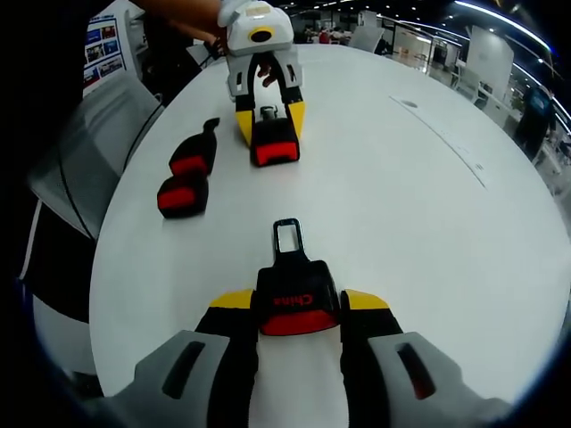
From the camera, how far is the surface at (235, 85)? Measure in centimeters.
19.1 centimeters

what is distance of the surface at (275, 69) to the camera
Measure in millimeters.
198 millimeters

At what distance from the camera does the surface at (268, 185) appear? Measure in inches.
7.6 inches

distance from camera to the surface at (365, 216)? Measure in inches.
6.5 inches

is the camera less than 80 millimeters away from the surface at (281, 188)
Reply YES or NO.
NO

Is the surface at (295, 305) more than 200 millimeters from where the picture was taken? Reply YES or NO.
NO

